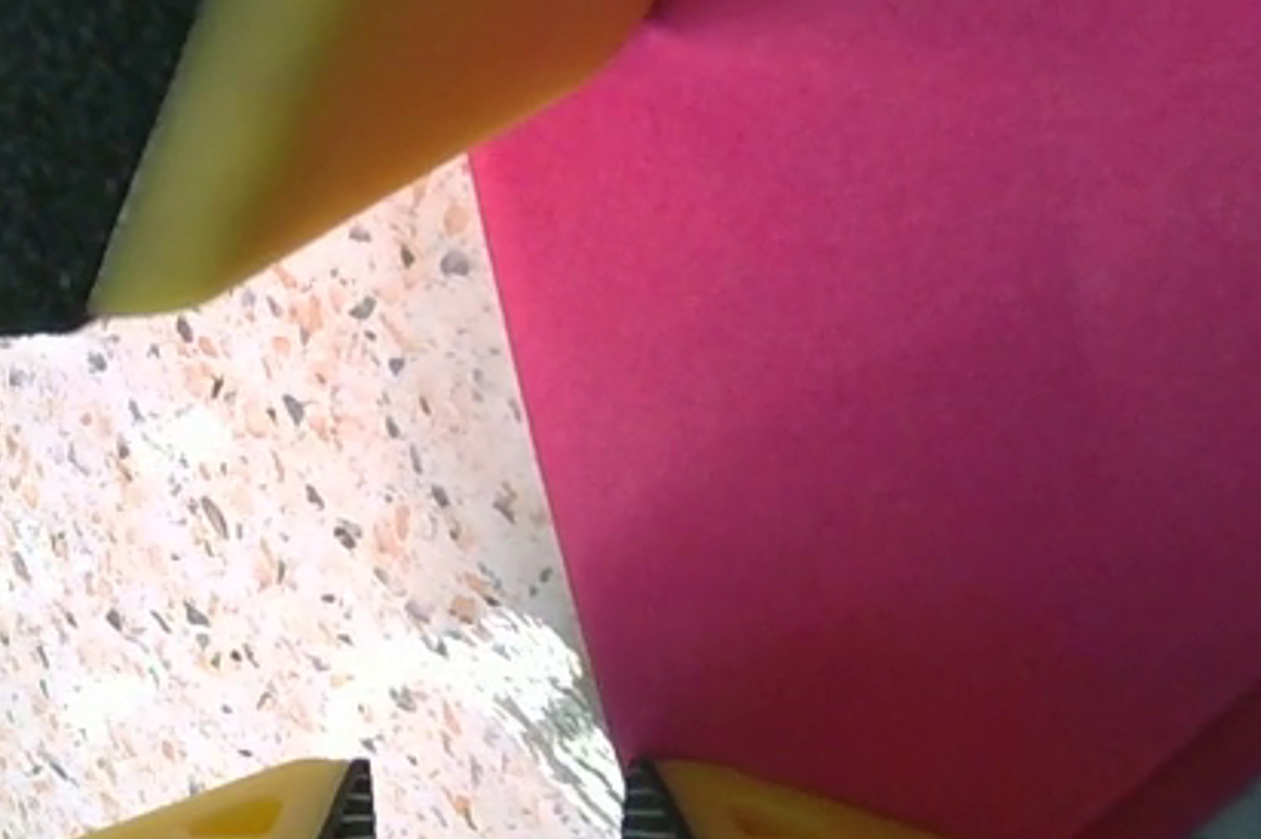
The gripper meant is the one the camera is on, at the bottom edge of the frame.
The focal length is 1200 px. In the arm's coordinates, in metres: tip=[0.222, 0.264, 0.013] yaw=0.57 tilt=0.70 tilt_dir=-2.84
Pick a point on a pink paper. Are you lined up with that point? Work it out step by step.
Pink paper: pixel (980, 286)
Where the gripper would land, going straight down: (566, 767)
Error right in the image ≈ 0.030 m
Error up in the image ≈ 0.045 m
Image right, in the arm's axes = (cos(yaw), sin(yaw)) = (cos(0.57), sin(0.57)) = (0.842, 0.540)
Image up, in the arm's axes = (-sin(yaw), cos(yaw)) = (-0.540, 0.842)
Move = error right × image right + error up × image up = 0.030 × (0.842, 0.540) + 0.045 × (-0.540, 0.842) = (0.001, 0.054) m
New position = tip + move = (0.222, 0.264) + (0.001, 0.054) = (0.223, 0.318) m
Length of the move = √(0.001² + 0.054²) = 0.054 m
Lined up (within 0.02 m)? 0.054 ≥ 0.02, so no
